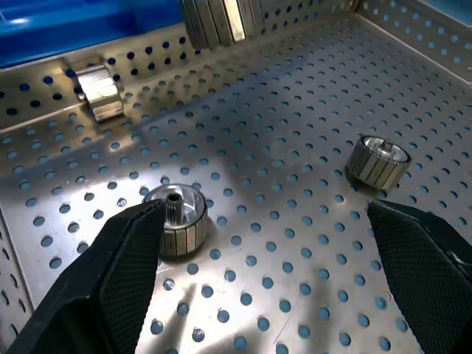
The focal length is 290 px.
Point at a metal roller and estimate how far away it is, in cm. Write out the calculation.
Pixel: (377, 161)
Edges: (368, 184), (389, 141)
Span in pixels = sqrt((389 - 368)^2 + (184 - 141)^2) = 48 px
True span: about 3.3 cm
Distance = focal length * true span / span in pixels = 290 * 3.3 / 48 = 19.9 cm
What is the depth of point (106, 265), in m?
0.06
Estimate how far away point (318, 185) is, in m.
0.20
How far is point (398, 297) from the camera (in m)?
0.08
